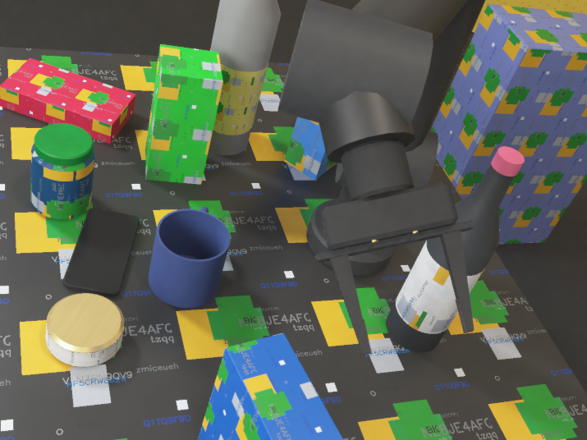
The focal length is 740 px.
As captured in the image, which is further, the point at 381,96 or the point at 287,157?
the point at 287,157

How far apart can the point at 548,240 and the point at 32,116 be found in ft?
5.71

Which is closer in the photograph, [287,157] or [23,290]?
[23,290]

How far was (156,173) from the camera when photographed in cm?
106.7

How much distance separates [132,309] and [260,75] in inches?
15.74

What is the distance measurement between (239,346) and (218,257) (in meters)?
0.26

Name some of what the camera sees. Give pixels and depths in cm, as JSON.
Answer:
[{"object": "box", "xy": [67, 99], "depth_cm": 110.4}, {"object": "jar", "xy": [61, 171], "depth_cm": 91.2}, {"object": "bottle", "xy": [429, 273], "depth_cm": 88.0}, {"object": "mug", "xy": [192, 243], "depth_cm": 96.2}]

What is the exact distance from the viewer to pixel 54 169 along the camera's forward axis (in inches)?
35.83

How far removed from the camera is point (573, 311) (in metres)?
2.13

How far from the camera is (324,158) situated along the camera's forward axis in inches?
45.27

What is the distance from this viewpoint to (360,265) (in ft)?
3.33

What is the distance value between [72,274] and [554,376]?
25.33 inches

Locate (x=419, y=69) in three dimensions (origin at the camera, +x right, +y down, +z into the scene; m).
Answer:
(0.101, -0.121, 0.592)

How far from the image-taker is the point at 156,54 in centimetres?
257.8

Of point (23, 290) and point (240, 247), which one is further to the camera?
point (240, 247)

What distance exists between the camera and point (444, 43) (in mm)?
830

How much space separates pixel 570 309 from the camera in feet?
7.00

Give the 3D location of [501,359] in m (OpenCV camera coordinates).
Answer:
(0.278, 0.186, 0.987)
